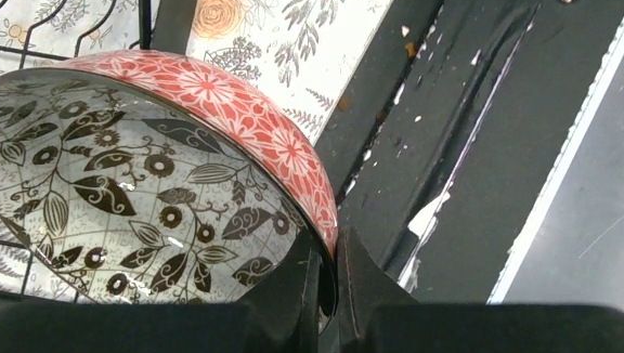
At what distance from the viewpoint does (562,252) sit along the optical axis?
12.04 inches

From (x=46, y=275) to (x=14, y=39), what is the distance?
17.2cm

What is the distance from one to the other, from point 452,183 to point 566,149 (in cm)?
8.2

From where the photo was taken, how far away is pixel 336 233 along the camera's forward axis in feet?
0.415

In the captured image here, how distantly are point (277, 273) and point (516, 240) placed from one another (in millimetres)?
255

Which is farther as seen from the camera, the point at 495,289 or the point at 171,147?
the point at 495,289

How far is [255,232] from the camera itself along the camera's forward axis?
0.183 metres

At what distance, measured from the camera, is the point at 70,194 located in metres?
0.171

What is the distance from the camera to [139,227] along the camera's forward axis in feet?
0.612

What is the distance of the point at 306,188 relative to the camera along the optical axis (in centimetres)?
11.8

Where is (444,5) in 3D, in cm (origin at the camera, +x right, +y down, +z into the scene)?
(9.4, -12.1, 32.2)

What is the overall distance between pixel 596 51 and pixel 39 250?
1.130 feet

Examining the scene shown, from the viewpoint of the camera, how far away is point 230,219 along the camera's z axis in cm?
18.7

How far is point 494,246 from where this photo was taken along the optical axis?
309 millimetres

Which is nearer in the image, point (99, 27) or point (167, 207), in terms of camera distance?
point (167, 207)

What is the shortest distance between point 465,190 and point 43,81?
259mm

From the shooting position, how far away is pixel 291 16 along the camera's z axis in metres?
0.331

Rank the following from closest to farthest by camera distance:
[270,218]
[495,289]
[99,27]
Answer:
1. [270,218]
2. [495,289]
3. [99,27]

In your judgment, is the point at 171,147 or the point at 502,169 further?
the point at 502,169

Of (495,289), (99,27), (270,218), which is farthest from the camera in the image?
(99,27)

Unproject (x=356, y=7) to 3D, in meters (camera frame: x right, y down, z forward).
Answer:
(0.032, -0.121, 0.328)

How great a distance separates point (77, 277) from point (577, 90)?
317 mm

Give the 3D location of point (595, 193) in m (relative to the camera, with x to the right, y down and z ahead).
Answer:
(0.194, 0.012, 0.306)
